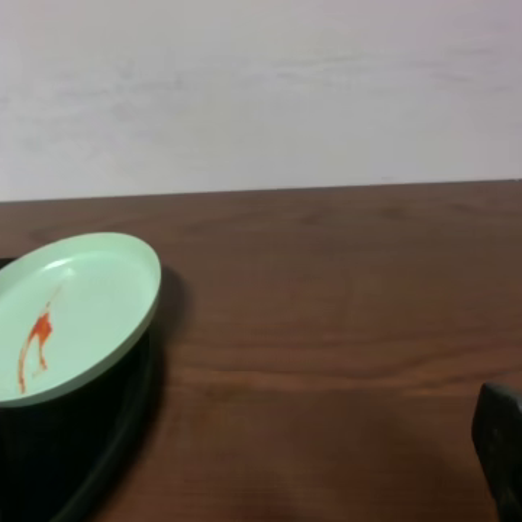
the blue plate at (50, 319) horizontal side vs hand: Left.
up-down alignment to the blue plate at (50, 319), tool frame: Down: 0.132 m.
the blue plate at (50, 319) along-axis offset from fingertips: 0.255 m.
